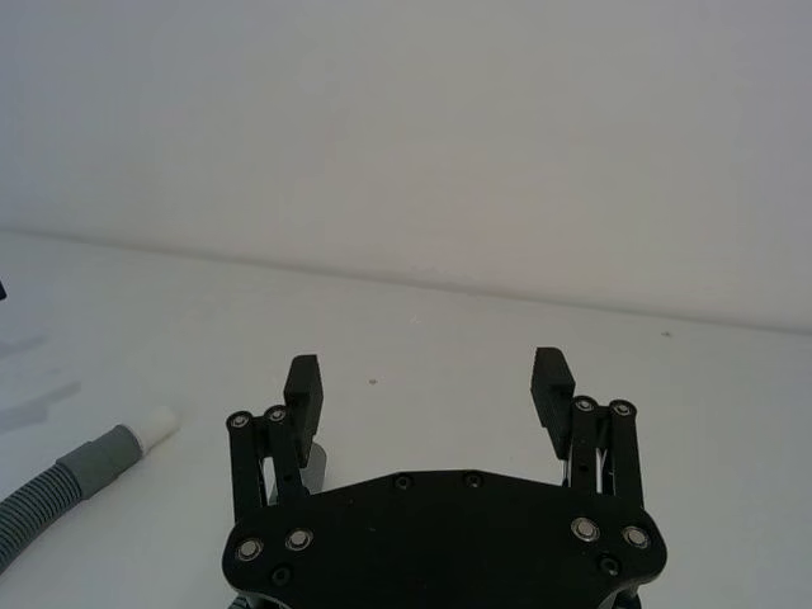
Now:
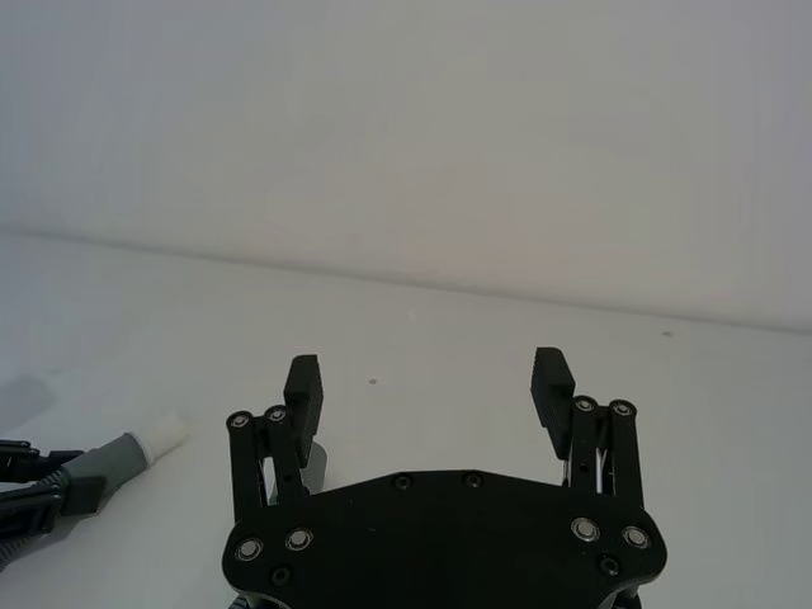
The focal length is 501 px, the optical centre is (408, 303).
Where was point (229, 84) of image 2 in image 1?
[230, 83]
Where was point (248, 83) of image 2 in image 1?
[249, 82]
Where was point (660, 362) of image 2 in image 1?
[660, 362]
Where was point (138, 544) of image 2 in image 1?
[136, 540]
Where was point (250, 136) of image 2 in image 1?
[251, 135]
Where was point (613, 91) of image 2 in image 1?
[613, 92]
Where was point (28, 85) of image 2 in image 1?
[31, 84]
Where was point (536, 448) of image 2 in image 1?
[535, 447]
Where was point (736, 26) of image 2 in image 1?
[736, 27]
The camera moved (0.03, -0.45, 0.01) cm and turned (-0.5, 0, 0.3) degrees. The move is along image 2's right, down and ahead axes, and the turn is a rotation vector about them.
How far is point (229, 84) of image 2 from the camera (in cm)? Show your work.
In image 1: (230, 83)
Lens distortion: small
Corrected for the turn = (230, 83) rotated by (0.5, 0, -0.3) degrees = (228, 79)
Shift in y = 79 - 84 = -5 px, too small to triangulate
Depth by eye ≈ 45.0 cm
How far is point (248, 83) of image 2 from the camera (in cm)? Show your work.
In image 1: (249, 82)
Lens distortion: small
Corrected for the turn = (249, 82) rotated by (0.5, 0, -0.3) degrees = (247, 78)
Shift in y = 78 - 83 = -5 px, too small to triangulate
Depth by eye ≈ 44.5 cm
